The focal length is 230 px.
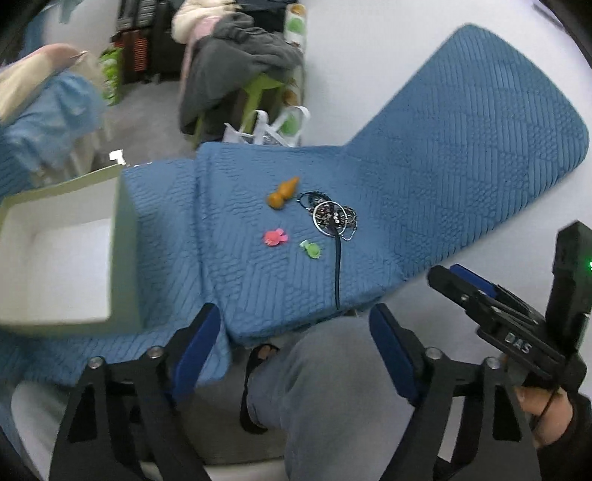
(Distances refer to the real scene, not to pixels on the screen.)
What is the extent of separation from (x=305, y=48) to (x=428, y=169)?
2.690 feet

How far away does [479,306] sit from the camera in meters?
0.119

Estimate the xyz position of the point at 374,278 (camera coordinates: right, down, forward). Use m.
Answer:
(0.146, 0.069, 0.406)

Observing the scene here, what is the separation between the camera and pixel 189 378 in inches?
2.74

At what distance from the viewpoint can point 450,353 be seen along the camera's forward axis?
0.418 meters

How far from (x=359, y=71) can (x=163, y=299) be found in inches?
30.27

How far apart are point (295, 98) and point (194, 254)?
80.3 cm

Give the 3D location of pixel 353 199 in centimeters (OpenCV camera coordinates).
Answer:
(12.6, -9.2, 49.5)

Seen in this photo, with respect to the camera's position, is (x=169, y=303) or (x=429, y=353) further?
(x=169, y=303)

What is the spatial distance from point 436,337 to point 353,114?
67.9 centimetres

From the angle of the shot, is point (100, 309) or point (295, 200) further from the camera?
point (295, 200)

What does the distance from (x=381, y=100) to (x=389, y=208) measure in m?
0.326

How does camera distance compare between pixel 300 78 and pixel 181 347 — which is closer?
pixel 181 347

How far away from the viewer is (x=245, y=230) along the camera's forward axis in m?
0.349

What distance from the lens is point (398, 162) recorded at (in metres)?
0.434

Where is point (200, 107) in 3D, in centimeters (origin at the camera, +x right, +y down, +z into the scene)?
(-35.8, -50.3, 70.8)

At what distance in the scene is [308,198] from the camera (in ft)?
1.433

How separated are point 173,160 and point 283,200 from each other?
0.718 ft

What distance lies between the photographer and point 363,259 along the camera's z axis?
419 millimetres

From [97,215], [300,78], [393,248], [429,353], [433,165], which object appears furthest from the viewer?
[300,78]

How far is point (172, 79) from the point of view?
1139 mm

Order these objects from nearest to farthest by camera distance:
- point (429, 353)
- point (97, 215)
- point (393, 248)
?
point (429, 353) < point (97, 215) < point (393, 248)

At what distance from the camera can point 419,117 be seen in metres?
0.370
